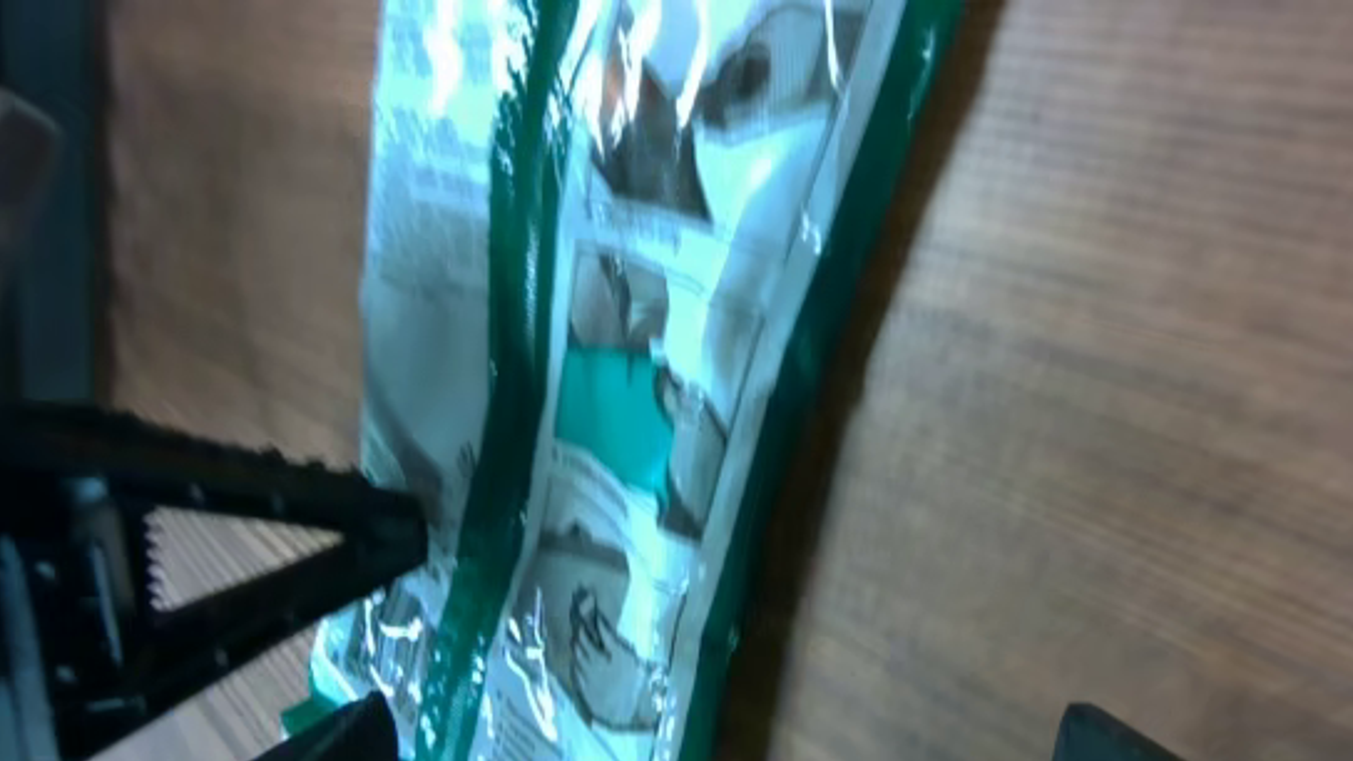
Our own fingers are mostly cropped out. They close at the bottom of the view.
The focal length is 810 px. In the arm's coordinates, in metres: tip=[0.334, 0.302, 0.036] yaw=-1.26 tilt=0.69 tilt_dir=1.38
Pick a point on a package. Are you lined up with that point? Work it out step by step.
Package: pixel (623, 220)
Spot straight below the gripper: (887, 636)
Error right in the image ≈ -0.044 m
Error up in the image ≈ 0.068 m
Image right, in the arm's axes = (cos(yaw), sin(yaw)) = (cos(-1.26), sin(-1.26)) = (0.306, -0.952)
Image up, in the arm's axes = (-sin(yaw), cos(yaw)) = (0.952, 0.306)
Move = error right × image right + error up × image up = -0.044 × (0.306, -0.952) + 0.068 × (0.952, 0.306) = (0.051, 0.063) m
Goal = tip + move = (0.334, 0.302) + (0.051, 0.063) = (0.385, 0.365) m
Length of the move = √(0.051² + 0.063²) = 0.081 m
Lined up (within 0.02 m)? 0.081 ≥ 0.02, so no
